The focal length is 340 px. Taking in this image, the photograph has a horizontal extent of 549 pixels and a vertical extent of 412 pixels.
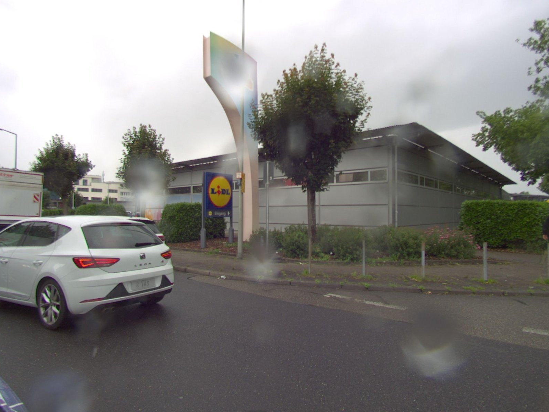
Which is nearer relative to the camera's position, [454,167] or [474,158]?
[474,158]

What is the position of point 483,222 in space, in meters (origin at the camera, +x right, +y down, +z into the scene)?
(7.73, 0.61, 13.06)

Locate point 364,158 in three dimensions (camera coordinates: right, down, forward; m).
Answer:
(4.33, -2.25, 16.80)

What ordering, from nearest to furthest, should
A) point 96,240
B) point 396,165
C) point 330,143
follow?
point 96,240 < point 330,143 < point 396,165

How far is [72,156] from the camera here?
89.9 feet

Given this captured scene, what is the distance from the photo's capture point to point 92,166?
28086 mm

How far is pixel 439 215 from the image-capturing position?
2166 cm

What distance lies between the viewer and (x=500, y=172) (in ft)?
102

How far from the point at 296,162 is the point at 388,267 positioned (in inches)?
174

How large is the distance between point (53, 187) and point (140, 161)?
44.1 ft

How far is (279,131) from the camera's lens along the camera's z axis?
35.8 feet

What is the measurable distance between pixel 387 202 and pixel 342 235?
6677 millimetres

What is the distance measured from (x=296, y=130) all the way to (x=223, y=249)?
514 cm

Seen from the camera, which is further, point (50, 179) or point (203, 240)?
point (50, 179)

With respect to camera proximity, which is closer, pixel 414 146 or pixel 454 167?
pixel 414 146

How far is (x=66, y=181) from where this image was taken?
2603 centimetres

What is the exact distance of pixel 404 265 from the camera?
9.54m

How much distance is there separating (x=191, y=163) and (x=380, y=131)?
13.7m

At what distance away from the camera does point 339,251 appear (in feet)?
33.1

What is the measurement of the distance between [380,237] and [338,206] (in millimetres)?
6364

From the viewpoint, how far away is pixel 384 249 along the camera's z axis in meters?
11.2

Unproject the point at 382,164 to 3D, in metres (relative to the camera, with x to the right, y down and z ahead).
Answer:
(5.00, -1.90, 16.22)

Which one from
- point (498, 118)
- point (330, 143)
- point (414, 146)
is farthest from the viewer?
point (498, 118)
